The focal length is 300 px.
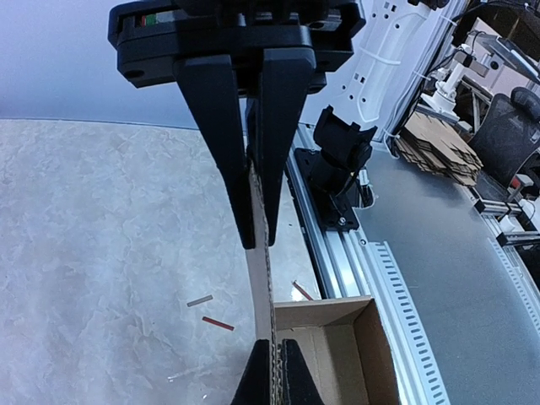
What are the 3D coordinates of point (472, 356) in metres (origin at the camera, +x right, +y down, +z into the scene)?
(0.309, 0.235, 0.340)

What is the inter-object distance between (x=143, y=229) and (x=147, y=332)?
5.50 inches

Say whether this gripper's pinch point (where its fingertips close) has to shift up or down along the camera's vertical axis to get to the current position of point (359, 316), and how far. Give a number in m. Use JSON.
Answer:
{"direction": "down", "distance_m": 0.060}

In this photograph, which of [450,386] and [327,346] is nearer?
[327,346]

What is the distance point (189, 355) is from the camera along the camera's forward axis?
0.268 m

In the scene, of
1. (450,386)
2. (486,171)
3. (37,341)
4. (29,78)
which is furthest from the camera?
(486,171)

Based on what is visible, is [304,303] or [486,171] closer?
[304,303]

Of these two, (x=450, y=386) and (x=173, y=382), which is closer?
(x=173, y=382)

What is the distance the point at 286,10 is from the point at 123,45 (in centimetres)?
5.7

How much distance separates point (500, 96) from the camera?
1.691 m

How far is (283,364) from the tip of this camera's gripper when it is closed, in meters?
0.019

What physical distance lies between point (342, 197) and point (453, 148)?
534 mm

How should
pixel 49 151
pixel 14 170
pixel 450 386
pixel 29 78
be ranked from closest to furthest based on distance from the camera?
pixel 450 386, pixel 14 170, pixel 49 151, pixel 29 78

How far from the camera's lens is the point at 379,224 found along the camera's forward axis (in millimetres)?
494

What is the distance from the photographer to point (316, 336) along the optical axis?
274mm

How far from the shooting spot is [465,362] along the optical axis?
1.083 ft

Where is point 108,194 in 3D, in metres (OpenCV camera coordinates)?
(-0.230, -0.012, 0.380)

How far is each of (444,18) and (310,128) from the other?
0.415m

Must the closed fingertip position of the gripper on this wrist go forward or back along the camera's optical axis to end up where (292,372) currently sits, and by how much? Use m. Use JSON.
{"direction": "back", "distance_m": 0.023}

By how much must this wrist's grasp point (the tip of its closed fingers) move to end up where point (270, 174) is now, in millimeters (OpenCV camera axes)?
(-2, -61, 15)

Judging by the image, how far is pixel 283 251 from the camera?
15.78 inches

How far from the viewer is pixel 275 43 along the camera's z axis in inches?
3.57

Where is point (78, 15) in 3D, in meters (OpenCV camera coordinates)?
(-0.351, -0.343, 0.389)

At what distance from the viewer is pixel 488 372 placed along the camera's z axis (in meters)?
0.323

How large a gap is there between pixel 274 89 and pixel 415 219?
0.526 metres

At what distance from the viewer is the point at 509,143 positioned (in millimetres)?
1700

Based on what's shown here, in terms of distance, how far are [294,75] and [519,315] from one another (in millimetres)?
651
